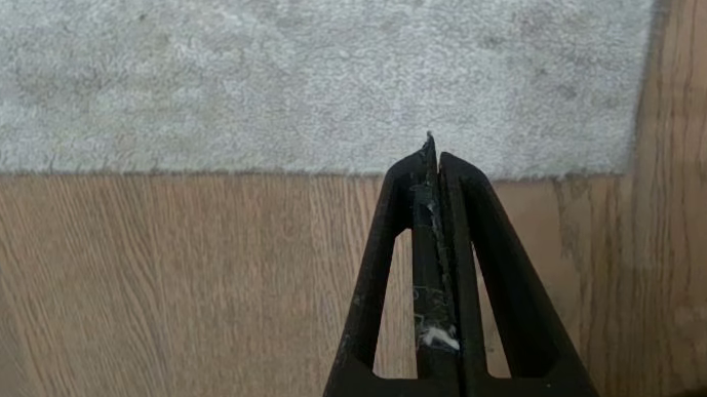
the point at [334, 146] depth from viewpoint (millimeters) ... 471
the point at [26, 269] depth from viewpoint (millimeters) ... 545
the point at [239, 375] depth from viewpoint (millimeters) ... 573
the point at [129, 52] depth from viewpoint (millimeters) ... 458
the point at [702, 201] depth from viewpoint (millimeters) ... 487
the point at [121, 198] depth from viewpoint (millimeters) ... 511
